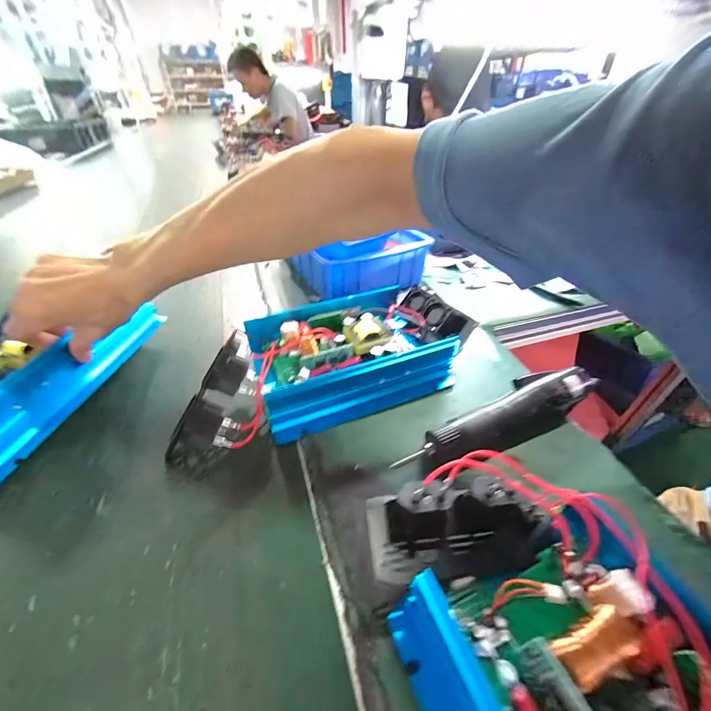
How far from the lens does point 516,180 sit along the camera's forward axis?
0.182 meters

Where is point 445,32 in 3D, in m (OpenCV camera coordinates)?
(0.184, -0.664, 0.650)

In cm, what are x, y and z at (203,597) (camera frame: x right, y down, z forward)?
(-10.8, 17.1, 22.3)

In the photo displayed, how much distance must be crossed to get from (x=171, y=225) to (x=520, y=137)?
0.254m

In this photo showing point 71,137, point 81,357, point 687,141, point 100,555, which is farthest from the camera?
point 71,137

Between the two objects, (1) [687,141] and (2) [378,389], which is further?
(2) [378,389]

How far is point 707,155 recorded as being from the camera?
0.460 ft

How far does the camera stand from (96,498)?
0.279m

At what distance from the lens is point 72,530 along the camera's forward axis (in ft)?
0.849

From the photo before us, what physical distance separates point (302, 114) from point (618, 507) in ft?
8.050

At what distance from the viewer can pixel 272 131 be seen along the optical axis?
170.1 cm

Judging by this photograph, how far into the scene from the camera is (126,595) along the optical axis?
0.224m

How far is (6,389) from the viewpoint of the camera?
289mm

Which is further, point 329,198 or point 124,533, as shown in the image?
point 124,533

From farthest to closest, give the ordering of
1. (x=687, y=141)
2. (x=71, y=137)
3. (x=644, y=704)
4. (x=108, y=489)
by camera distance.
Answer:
(x=71, y=137) > (x=108, y=489) > (x=644, y=704) > (x=687, y=141)

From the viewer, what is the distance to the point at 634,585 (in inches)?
7.12

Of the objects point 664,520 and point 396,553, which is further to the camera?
point 664,520

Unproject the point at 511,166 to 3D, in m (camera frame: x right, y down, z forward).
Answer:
(0.089, -0.108, 0.180)

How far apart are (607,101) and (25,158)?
2.017 meters

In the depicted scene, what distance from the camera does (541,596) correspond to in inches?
7.41

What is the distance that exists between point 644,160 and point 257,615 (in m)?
0.347

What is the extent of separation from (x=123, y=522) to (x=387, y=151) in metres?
0.349

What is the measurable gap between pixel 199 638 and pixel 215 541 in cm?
5.8
